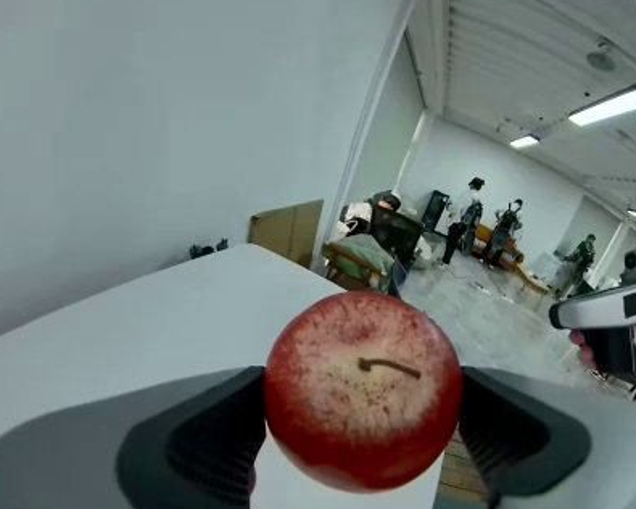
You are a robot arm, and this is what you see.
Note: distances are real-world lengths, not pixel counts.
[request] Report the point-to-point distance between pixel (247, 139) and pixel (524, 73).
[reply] 307 centimeters
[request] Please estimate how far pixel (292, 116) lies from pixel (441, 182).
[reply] 483 centimeters
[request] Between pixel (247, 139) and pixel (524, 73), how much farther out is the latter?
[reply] 95 centimeters
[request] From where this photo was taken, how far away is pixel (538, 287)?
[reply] 306 centimeters
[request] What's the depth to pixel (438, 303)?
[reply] 262 centimeters
